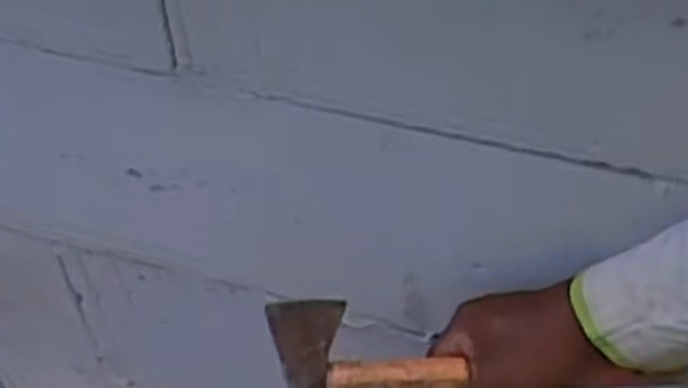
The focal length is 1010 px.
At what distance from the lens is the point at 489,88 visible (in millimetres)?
557

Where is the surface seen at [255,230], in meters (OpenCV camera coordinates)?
(-0.062, 0.026, 0.723)

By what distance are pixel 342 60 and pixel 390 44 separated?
0.118 ft

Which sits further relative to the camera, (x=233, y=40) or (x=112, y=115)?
(x=112, y=115)

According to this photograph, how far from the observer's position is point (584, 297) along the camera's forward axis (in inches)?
22.87

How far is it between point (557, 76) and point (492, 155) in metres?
0.078

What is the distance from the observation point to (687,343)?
56.2 centimetres

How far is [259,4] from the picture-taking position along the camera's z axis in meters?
0.560

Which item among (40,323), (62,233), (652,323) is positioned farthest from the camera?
(40,323)

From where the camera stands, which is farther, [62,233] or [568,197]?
[62,233]

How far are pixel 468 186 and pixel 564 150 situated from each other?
74 millimetres

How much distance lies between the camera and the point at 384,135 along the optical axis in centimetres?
61.6

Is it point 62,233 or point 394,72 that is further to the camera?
point 62,233

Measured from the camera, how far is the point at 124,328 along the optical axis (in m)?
0.896

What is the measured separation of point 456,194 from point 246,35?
165 millimetres

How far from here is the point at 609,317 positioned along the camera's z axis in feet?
1.873

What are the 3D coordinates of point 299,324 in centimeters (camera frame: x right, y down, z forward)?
(-2.7, 7.9, 62.0)

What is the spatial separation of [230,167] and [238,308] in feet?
0.539

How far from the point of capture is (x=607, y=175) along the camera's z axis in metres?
0.580

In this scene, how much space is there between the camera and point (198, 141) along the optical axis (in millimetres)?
675

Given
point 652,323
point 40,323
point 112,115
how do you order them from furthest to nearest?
point 40,323, point 112,115, point 652,323

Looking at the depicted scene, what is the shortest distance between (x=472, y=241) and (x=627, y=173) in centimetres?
12.7

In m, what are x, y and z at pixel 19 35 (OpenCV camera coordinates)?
(-0.206, -0.101, 0.649)
